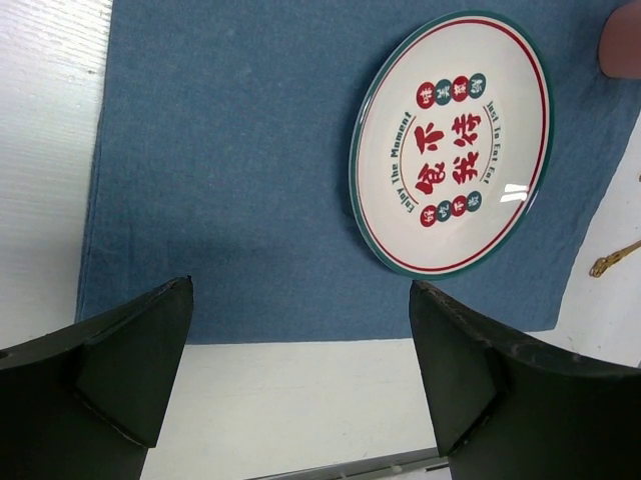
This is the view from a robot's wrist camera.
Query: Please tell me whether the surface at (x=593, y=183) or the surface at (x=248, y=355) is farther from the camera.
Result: surface at (x=593, y=183)
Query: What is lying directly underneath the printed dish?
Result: Cloth
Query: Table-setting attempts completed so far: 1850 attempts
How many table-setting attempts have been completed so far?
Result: 1850 attempts
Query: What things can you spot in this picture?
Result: A blue cloth, a plate with red and green lettering, part of a pinkish-brown object, a small golden-brown item and two dark gripper fingers are in view.
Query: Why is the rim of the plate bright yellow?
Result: It isn't; the rim is green.
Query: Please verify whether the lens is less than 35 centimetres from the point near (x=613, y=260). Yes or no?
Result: no
